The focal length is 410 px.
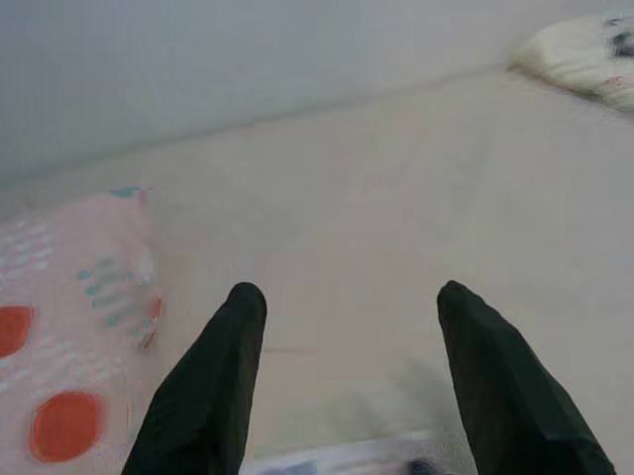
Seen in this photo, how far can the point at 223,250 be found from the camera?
1.891 feet

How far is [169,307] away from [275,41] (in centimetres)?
55.9

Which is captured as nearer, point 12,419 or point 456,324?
point 456,324

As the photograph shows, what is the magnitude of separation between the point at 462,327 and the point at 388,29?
34.33 inches

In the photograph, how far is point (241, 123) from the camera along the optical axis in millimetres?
853

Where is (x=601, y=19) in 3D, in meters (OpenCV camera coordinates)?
(0.650, -0.504, 0.927)

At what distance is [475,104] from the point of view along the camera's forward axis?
2.758 ft

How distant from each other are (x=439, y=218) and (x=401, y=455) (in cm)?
33.9

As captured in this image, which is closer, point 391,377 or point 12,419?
point 12,419

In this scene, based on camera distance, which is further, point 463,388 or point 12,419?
point 12,419

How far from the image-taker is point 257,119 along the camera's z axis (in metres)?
0.858

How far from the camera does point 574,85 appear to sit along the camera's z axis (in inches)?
32.43

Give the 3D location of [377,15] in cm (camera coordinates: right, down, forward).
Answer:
(11.6, -44.8, 80.8)

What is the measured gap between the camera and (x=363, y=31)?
818mm

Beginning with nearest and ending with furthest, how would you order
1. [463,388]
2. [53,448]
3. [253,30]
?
[463,388] < [53,448] < [253,30]

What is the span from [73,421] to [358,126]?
0.674 metres

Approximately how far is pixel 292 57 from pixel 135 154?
373mm

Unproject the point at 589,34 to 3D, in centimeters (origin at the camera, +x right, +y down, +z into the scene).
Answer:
(59.8, -45.1, 88.9)

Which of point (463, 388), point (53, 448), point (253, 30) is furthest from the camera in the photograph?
point (253, 30)

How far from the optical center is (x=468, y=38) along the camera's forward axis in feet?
2.938

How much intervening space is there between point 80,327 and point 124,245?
134 millimetres

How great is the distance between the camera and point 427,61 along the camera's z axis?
2.945 ft

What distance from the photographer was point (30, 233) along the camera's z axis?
442 mm
